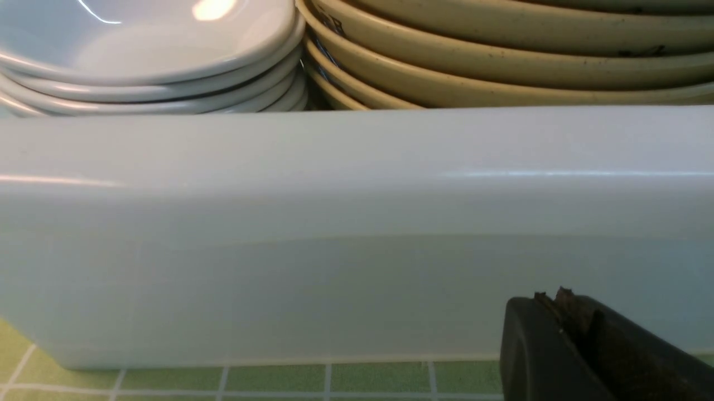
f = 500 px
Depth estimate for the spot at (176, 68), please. approximately 19.9 centimeters
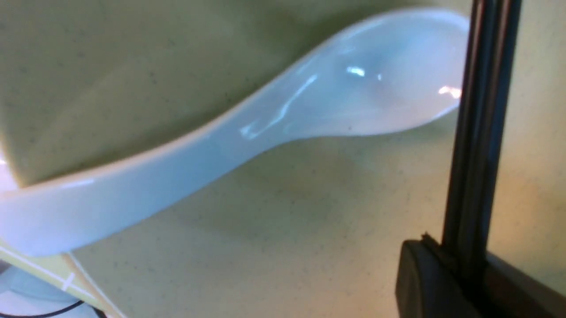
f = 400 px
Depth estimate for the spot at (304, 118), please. approximately 13.8 centimeters
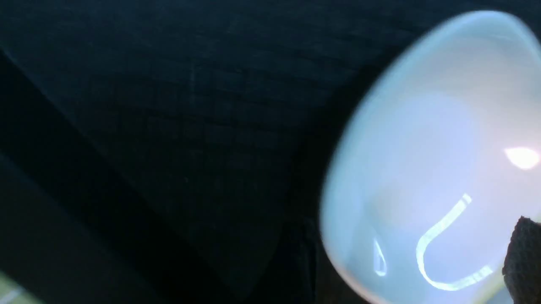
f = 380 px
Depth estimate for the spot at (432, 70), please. approximately 16.5 centimeters
